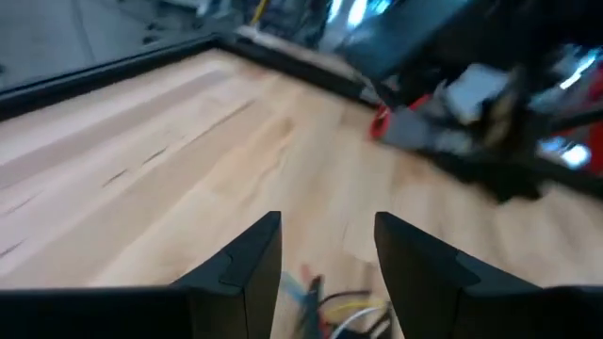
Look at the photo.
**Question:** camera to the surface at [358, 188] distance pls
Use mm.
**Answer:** 348 mm

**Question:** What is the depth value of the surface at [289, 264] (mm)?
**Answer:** 247 mm

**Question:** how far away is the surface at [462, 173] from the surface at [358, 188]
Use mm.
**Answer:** 170 mm

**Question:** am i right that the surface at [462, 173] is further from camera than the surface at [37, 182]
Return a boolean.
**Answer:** True

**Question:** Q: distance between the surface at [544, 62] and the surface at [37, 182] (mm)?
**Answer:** 369 mm

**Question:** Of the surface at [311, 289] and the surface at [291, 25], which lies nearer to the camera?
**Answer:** The surface at [311, 289]

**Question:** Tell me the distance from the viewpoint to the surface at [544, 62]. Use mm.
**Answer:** 179 mm

